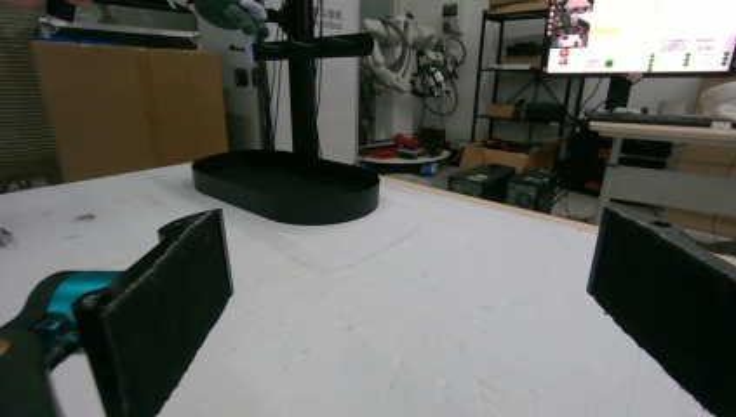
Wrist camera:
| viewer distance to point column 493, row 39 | 3077 mm |
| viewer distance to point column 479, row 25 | 3080 mm |
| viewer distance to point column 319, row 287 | 290 mm |
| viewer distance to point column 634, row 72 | 1396 mm |
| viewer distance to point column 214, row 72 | 1967 mm |
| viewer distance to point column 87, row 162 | 1835 mm |
